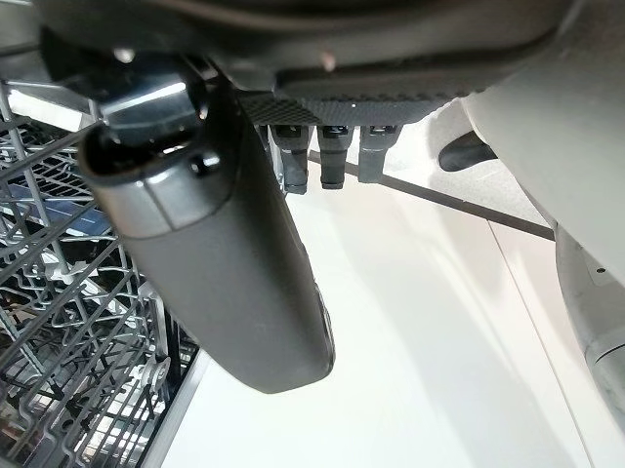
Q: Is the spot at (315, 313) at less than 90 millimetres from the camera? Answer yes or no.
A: yes
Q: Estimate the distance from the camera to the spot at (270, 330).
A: 65 millimetres
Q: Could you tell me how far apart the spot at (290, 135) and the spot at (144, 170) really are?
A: 91 millimetres
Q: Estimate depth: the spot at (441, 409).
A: 340 millimetres
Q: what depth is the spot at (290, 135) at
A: 125 millimetres
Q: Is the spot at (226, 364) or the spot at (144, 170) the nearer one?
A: the spot at (144, 170)
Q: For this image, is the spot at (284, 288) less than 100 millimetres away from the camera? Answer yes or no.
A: yes
